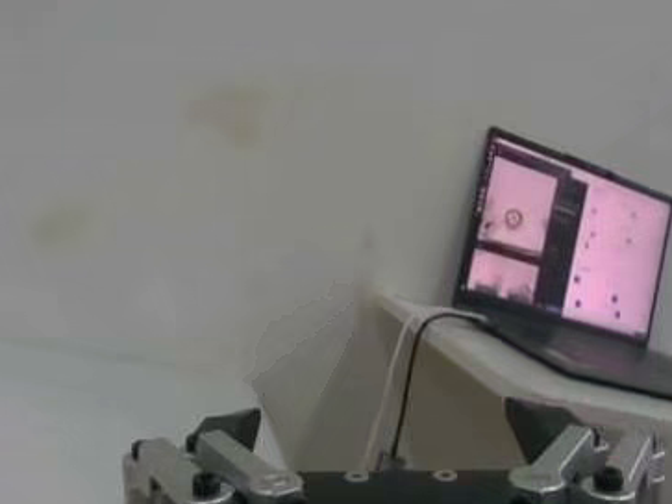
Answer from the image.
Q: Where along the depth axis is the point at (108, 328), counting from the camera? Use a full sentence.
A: The camera sees the point at (108, 328) at a depth of 28.9 in.
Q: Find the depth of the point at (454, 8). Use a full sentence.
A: Looking through the camera, the point at (454, 8) is about 31.9 in away.
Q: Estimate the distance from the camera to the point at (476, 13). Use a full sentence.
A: The point at (476, 13) is at a depth of 32.3 in.
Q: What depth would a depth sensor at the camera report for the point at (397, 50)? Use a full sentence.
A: The depth of the point at (397, 50) is 31.3 in.
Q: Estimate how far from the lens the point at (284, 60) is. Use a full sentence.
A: From the viewpoint of this photo, the point at (284, 60) is 29.7 in away.
